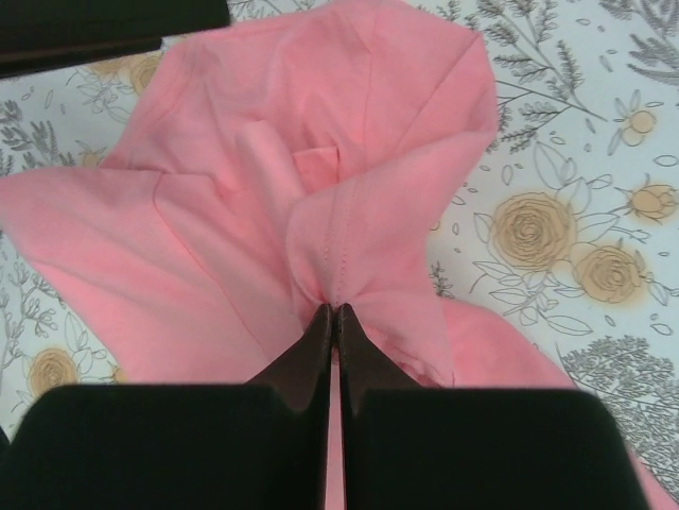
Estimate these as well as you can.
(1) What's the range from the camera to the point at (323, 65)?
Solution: 22.4 cm or so.
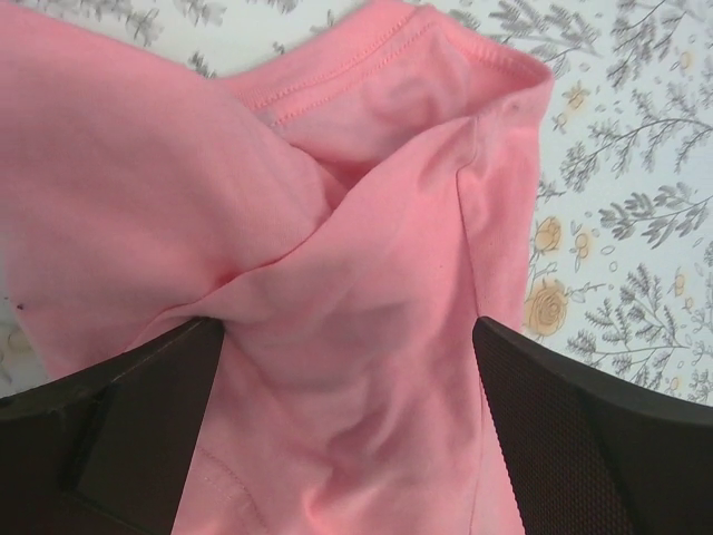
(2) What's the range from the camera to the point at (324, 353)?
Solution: 16.5 cm or so.
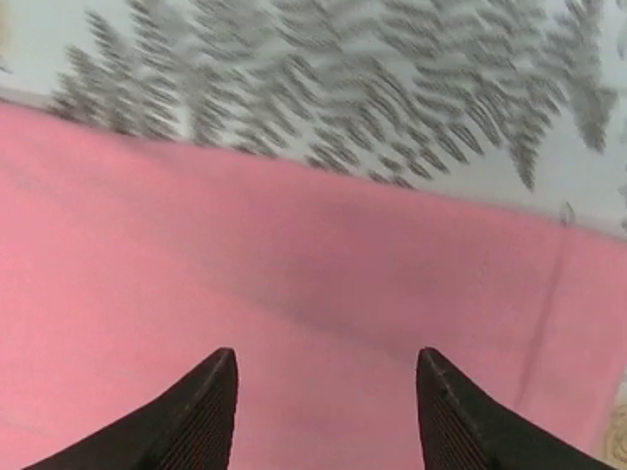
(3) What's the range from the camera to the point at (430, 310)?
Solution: 19.1 cm or so.
